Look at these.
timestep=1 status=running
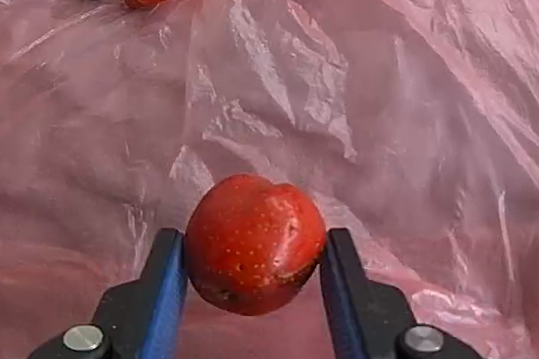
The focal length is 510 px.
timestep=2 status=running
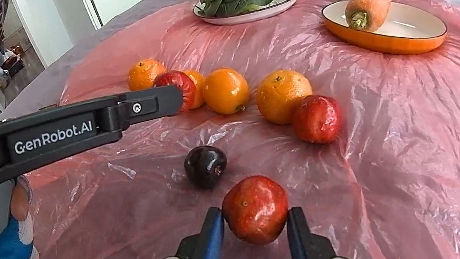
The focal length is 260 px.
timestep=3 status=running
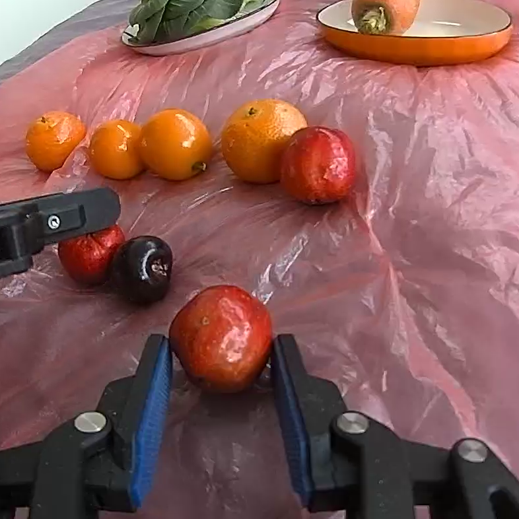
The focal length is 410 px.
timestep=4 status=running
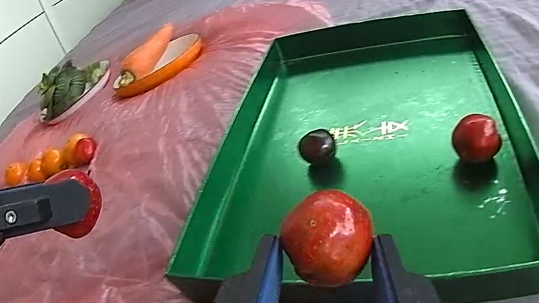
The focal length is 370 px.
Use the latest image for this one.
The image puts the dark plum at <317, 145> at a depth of 262 mm.
